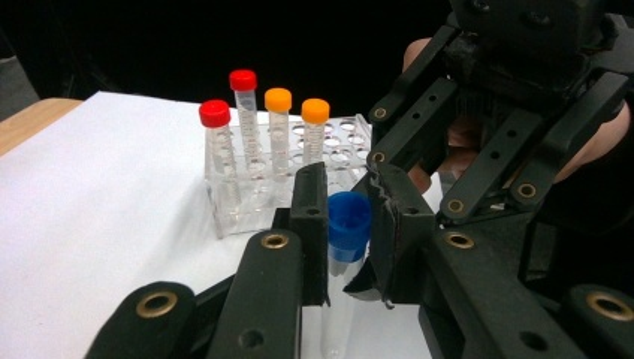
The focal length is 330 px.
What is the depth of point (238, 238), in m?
0.299
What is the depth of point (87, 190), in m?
0.335
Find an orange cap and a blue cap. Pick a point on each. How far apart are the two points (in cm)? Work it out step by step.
Orange cap: pixel (316, 108), depth ≈ 24.6 cm
Blue cap: pixel (349, 204), depth ≈ 9.7 cm
Offset across the image ≈ 6.2 cm
Depth offset = 24.6 − 9.7 = 14.9 cm
Straight-line distance = √(offset across the image² + depth offset²) = √(6.2² + 14.9²) = 16.1 cm
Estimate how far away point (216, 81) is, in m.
1.096
